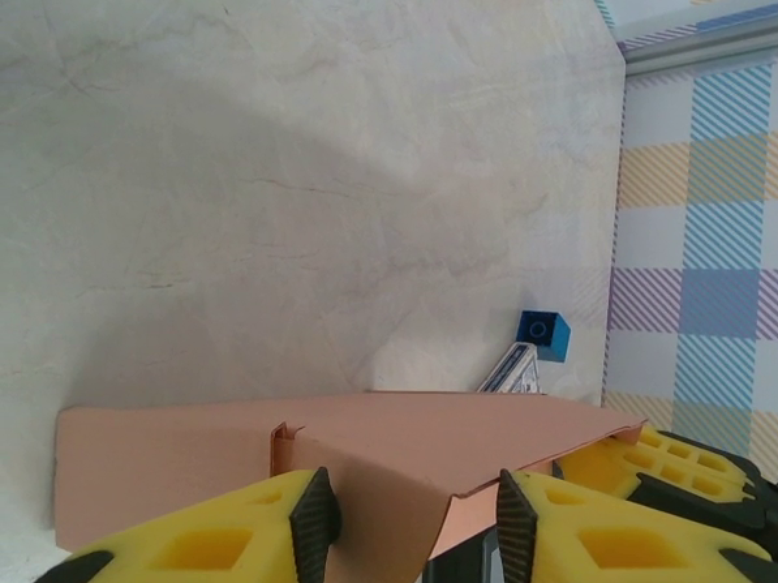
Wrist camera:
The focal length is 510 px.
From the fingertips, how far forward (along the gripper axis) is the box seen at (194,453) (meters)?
The box seen at (194,453) is 0.028 meters ahead.
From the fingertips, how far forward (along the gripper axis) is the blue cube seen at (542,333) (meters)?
The blue cube seen at (542,333) is 0.305 meters ahead.
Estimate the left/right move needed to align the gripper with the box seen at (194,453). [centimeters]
Just about 5.3 centimeters left.
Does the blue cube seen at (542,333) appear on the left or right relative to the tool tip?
My answer: right.
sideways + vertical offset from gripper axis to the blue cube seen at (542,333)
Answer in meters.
To center the blue cube seen at (542,333) on the tool axis, the gripper moves 0.111 meters right and 0.137 meters down.
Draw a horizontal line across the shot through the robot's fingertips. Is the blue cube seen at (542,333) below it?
No.
